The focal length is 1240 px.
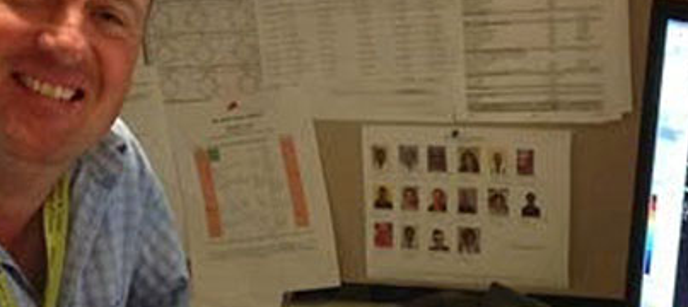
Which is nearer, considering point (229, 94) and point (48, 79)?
point (48, 79)

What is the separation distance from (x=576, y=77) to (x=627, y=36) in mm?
78

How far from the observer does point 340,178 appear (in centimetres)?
166

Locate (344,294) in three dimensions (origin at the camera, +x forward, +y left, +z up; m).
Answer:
(1.70, 0.00, -0.19)

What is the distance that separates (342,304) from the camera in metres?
1.69

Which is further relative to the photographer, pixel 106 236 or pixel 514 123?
pixel 514 123

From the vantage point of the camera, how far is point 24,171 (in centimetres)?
117

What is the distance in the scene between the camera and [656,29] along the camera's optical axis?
1.32 metres

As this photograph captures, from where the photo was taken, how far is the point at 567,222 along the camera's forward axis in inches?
62.3

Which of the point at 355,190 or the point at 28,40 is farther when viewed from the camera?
the point at 355,190

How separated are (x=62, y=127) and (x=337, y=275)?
636 mm

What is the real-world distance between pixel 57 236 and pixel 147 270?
0.50ft

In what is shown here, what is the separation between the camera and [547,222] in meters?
1.59

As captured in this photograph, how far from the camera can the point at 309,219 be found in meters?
1.67

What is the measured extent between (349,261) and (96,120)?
0.59m

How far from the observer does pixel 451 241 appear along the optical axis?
1.62m

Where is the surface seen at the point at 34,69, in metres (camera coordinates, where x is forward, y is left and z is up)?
(1.11, 0.28, 0.08)

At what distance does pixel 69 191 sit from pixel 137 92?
1.33 feet

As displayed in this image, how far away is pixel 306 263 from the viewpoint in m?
1.68

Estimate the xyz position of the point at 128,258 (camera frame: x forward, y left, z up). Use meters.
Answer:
(1.34, 0.23, -0.11)

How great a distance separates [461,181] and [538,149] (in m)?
0.11
